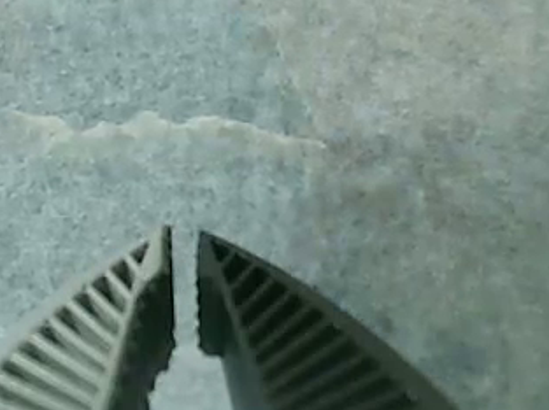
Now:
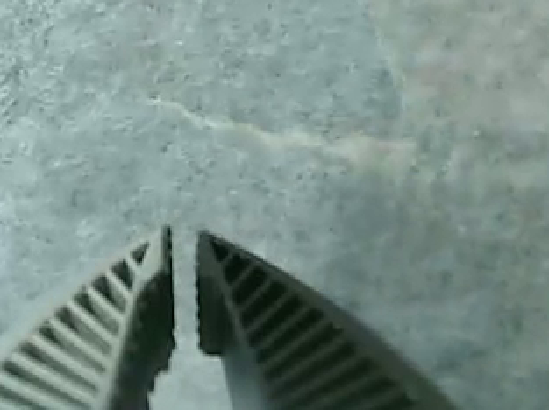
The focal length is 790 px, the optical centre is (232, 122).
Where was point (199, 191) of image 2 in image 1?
[76, 247]
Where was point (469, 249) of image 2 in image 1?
[334, 258]
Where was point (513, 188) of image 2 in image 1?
[366, 192]
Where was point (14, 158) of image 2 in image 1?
out of view
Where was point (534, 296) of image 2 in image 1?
[400, 294]
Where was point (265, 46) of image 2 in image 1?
[121, 93]
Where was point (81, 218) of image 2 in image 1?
out of view
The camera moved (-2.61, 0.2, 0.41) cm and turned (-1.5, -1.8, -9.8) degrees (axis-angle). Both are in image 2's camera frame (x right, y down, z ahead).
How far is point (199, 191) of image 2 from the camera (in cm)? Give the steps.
Match in image 1: (76, 247)
Lens distortion: small
Without the rotation = (76, 247) rotated by (1.5, 1.8, 9.8) degrees = (85, 199)
Parallax in x = 85 − 199 = -114 px
Pixels from centre = 85 − 232 = -147 px
Depth = (focal length × move right − pixels from centre × move ahead) / parallax = (790 × (-2.61) − (-147) × 0.41) / (-114) = (-2061.9 − (-60.27)) / (-114) = -2001.63 / (-114) = 17.6 cm
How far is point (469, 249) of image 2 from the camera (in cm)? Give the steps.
Match in image 1: (334, 258)
Lens distortion: small
Without the rotation = (334, 258) rotated by (1.5, 1.8, 9.8) degrees = (336, 255)
Parallax in x = 336 − 469 = -133 px
Pixels from centre = 336 − 232 = 104 px
Depth = (focal length × move right − pixels from centre × move ahead) / parallax = (790 × (-2.61) − 104 × 0.41) / (-133) = (-2061.9 − 42.64) / (-133) = -2104.54 / (-133) = 15.8 cm
